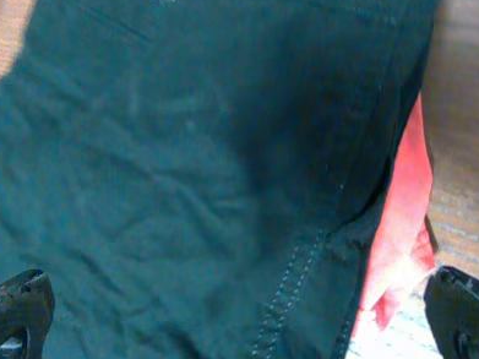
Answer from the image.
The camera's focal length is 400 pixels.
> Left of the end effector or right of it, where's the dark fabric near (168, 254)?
Left
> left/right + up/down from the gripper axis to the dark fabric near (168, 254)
Left 1.3 inches, then down 2.1 inches
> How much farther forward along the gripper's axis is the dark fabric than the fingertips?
2.9 inches
